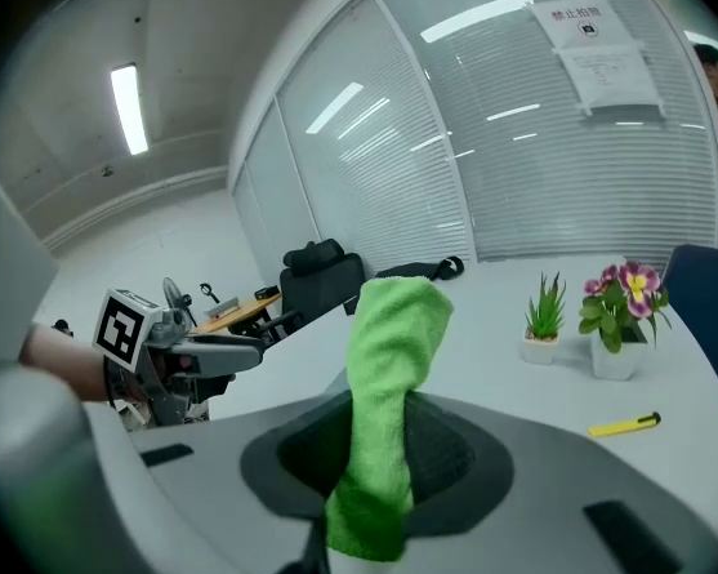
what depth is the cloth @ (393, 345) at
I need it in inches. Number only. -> 4.0
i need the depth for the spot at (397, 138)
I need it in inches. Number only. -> 30.2
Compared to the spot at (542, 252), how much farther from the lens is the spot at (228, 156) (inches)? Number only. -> 69.5
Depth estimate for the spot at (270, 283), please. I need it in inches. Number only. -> 116.3
